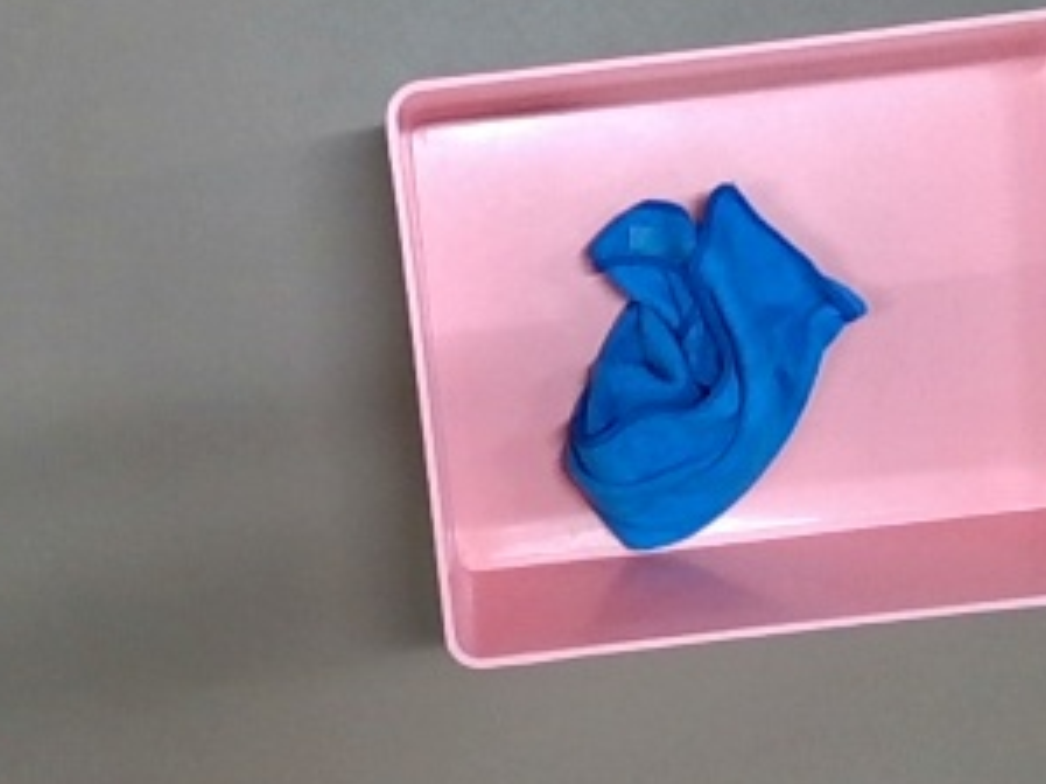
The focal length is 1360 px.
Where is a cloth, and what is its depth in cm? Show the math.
Location: (701, 379)
Edge pixels: (572, 473), (783, 239)
Span in pixels = √((783 - 572)² + (473 - 239)²) = 315 px
Real span ≈ 14.3 cm
Depth = focal length · real span / span in pixels = 1360 · 14.3 / 315 = 61.7 cm
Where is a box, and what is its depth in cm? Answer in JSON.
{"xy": [1002, 446], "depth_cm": 64.3}
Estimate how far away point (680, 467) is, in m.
0.622
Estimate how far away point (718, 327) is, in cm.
61.2
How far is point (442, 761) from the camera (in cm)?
66.9
